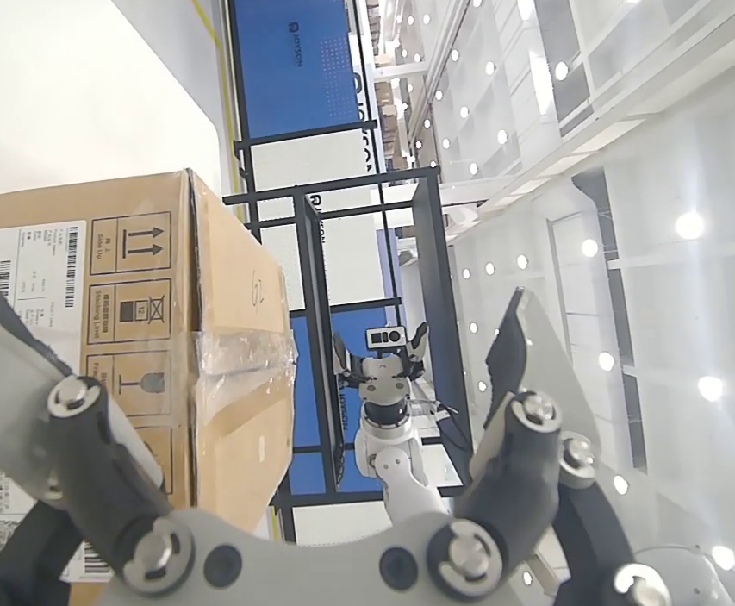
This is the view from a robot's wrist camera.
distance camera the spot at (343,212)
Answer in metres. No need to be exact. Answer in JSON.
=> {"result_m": 1.4}
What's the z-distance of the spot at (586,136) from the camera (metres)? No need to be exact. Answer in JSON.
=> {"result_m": 4.6}
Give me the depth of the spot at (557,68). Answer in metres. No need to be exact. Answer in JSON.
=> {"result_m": 4.7}
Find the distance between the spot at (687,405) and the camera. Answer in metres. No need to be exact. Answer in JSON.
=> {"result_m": 4.7}
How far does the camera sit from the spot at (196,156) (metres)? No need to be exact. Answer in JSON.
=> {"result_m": 0.7}
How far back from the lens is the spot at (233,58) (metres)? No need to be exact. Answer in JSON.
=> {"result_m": 3.2}
